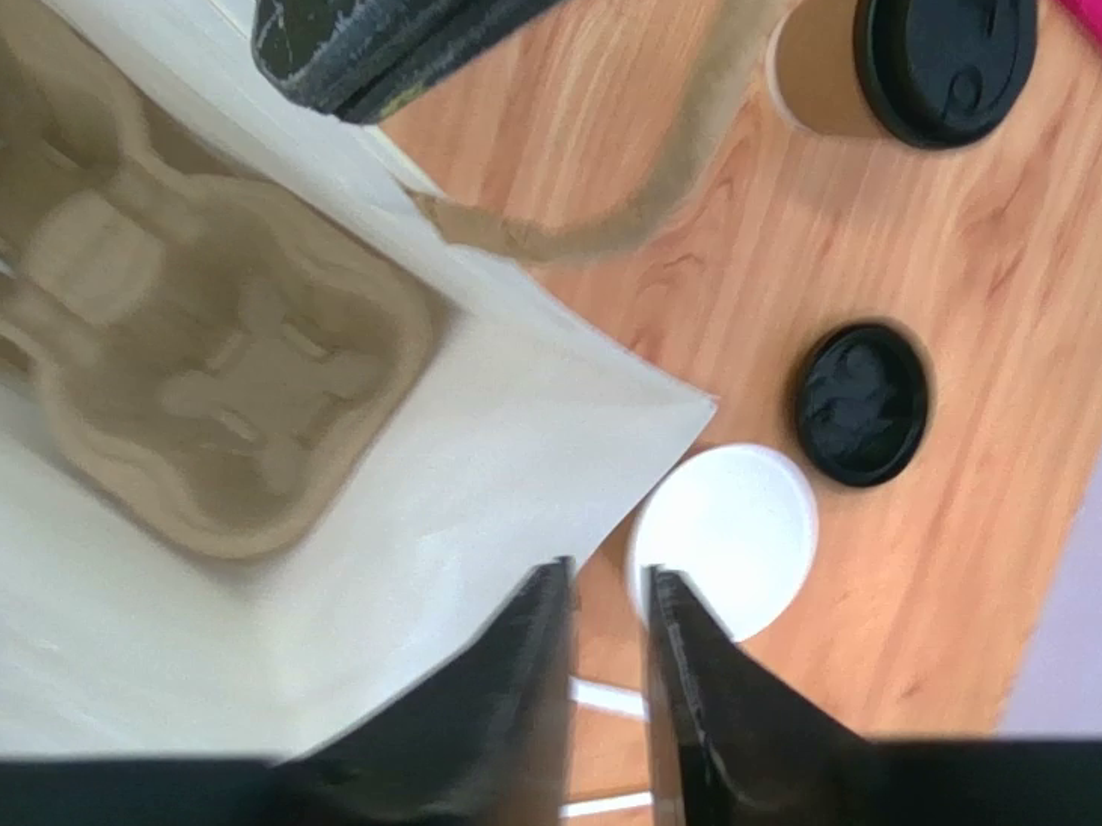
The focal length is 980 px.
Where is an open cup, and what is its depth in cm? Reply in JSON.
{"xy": [724, 531], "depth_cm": 40.5}
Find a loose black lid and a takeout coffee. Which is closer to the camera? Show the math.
Loose black lid: at (860, 401), depth ≈ 53.1 cm
Takeout coffee: at (915, 39), depth ≈ 37.7 cm
Depths: 37.7 < 53.1
Closer: takeout coffee
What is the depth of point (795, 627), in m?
0.56
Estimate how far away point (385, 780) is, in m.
0.07
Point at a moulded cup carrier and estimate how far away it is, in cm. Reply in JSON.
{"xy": [89, 323], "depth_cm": 32.4}
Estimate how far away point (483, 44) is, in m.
0.10
